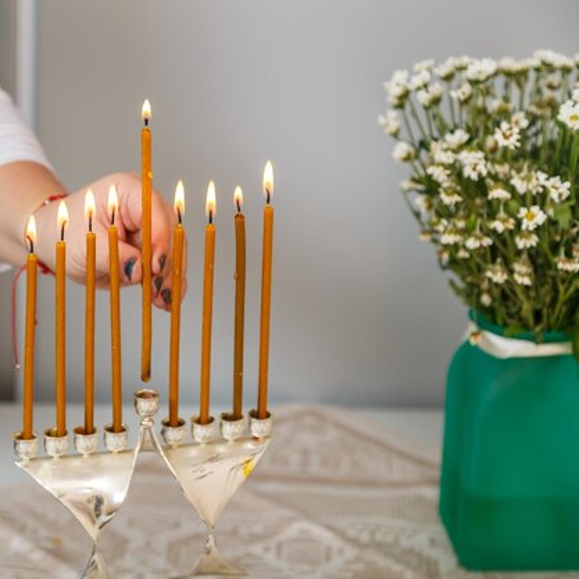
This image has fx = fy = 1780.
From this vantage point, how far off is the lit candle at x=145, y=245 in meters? 1.11 m
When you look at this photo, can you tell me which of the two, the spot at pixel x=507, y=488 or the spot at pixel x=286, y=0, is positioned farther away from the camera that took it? the spot at pixel x=286, y=0
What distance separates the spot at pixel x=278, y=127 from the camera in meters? 1.66 m
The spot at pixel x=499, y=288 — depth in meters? 1.27 m
